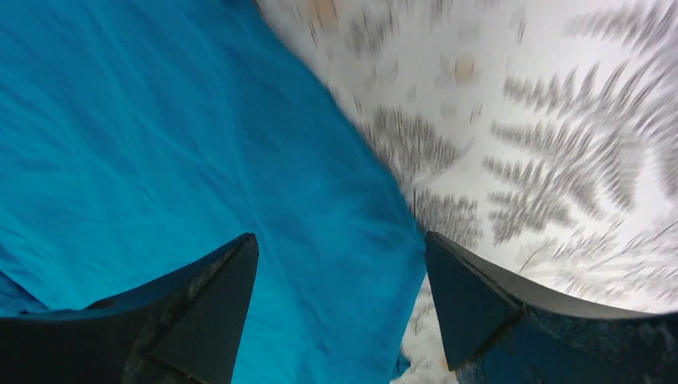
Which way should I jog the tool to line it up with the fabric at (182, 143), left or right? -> Left
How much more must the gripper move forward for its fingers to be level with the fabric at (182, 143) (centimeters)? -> 6.4cm
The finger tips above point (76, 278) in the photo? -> Yes
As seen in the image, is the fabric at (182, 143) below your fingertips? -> No
